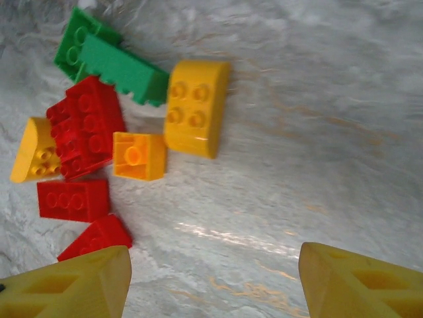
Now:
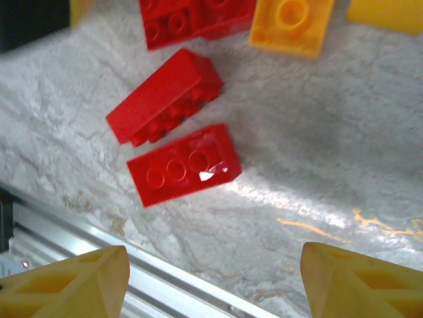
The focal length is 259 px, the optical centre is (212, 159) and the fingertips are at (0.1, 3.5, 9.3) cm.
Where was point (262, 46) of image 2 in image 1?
[121, 177]
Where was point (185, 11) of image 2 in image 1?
[80, 157]
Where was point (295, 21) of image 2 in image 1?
[138, 159]
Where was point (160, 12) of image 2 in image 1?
[66, 158]
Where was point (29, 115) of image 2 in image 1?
[4, 219]
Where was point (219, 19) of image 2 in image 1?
[98, 160]
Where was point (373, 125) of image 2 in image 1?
[206, 217]
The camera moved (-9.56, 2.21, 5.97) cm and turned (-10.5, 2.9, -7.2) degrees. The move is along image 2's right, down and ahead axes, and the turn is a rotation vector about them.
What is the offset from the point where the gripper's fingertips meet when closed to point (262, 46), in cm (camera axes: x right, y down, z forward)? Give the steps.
Same point in image 1: (121, 177)
Lens distortion: small
Without the rotation = (121, 177) rotated by (10.5, -2.9, 7.2) degrees = (107, 117)
Disparity in x = 107 - 262 = -155 px
Pixels from centre = 107 - 212 = -105 px
Depth = (focal length * move right - pixels from centre * move ahead) / disparity = (259 * (-9.56) - (-105) * 5.97) / (-155) = (-2476.04 - (-626.85)) / (-155) = -1849.19 / (-155) = 11.9 cm
Right of the camera = (x - centre x) * depth / focal length = (262 - 212) * 11.9 / 259 = 2.3 cm
Down from the camera = (y - centre y) * depth / focal length = (46 - 159) * 11.9 / 259 = -5.2 cm
Offset = (right, down, depth) - fingertips = (2.3, -5.2, 11.9) - (0.1, 3.5, 9.3) = (2.2, -8.7, 2.6) cm
Is that point where the fingertips would close? no
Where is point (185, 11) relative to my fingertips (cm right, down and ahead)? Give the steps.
Same point in image 1: (80, 157)
Lens distortion: small
Without the rotation = (80, 157) rotated by (10.5, -2.9, 7.2) degrees = (64, 90)
Disparity in x = 64 - 185 = -121 px
Pixels from centre = 64 - 212 = -148 px
Depth = (focal length * move right - pixels from centre * move ahead) / disparity = (259 * (-9.56) - (-148) * 5.97) / (-121) = (-2476.04 - (-883.56)) / (-121) = -1592.48 / (-121) = 13.2 cm
Right of the camera = (x - centre x) * depth / focal length = (185 - 212) * 13.2 / 259 = -1.4 cm
Down from the camera = (y - centre y) * depth / focal length = (11 - 159) * 13.2 / 259 = -7.5 cm
Offset = (right, down, depth) - fingertips = (-1.4, -7.5, 13.2) - (0.1, 3.5, 9.3) = (-1.5, -11.0, 3.9) cm
Is that point where the fingertips would close? no
